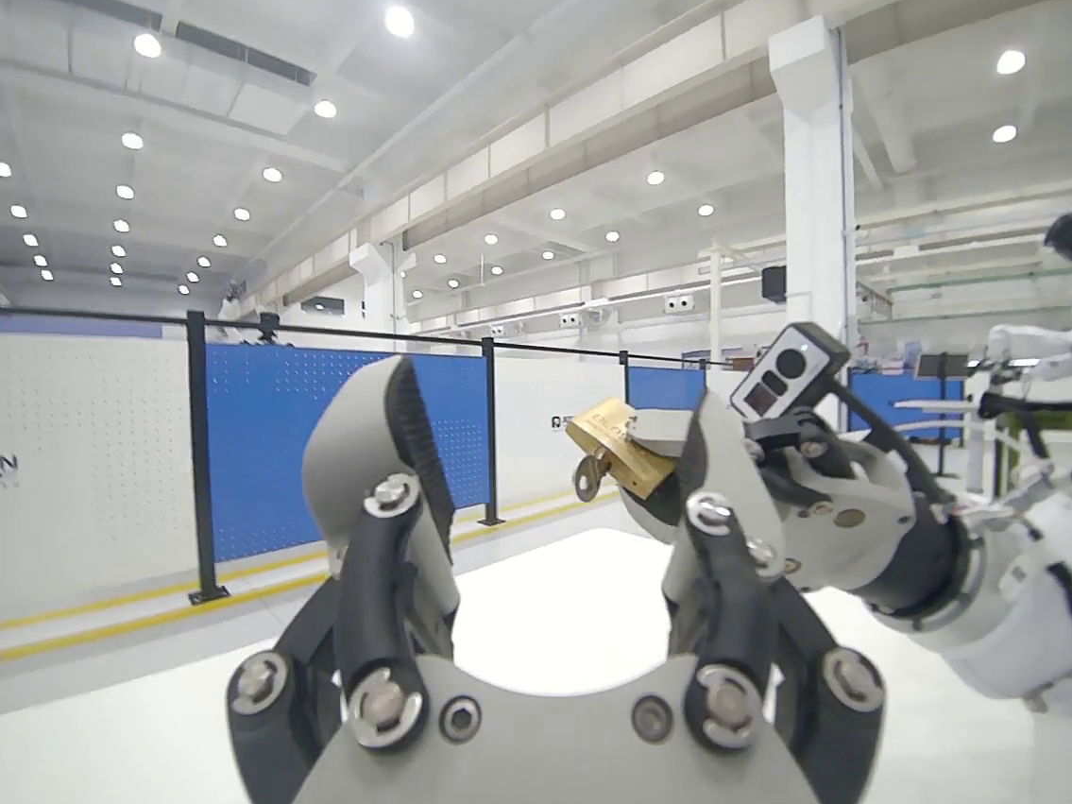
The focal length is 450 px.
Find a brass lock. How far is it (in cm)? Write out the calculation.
Pixel: (602, 429)
Endpoints: (577, 417), (642, 498)
Size in the image = √((642 - 577)² + (498 - 417)²) = 104 px
Real size ≈ 4.3 cm
Distance = focal length · real size / size in the image = 450 · 4.3 / 104 = 18.6 cm
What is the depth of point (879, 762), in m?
0.296
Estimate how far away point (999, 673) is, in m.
0.197
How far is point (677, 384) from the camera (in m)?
4.347
